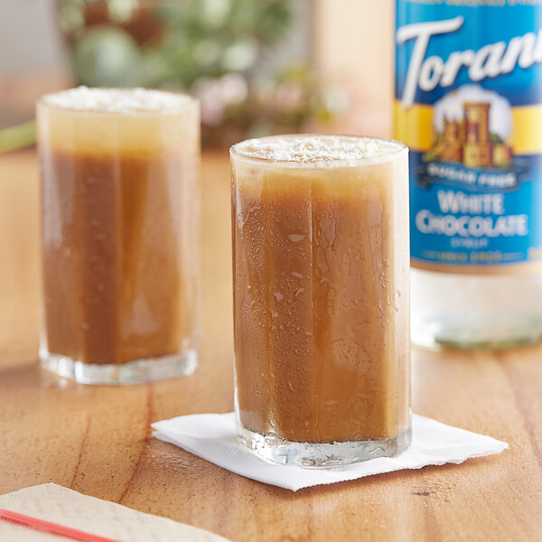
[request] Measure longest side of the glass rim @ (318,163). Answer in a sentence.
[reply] Physically, the glass rim @ (318,163) is about 7.1 cm in length.
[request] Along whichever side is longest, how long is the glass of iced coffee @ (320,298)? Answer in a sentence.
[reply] Measured end to end, the glass of iced coffee @ (320,298) is approximately 13.2 cm.
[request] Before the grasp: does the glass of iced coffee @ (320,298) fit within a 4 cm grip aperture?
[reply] no
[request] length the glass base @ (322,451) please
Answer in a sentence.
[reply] Based on the photo, the length of the glass base @ (322,451) is estimated at 6.7 cm.
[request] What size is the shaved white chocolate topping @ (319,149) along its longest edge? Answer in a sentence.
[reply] Lengthwise, the shaved white chocolate topping @ (319,149) comes in at around 7.0 cm.
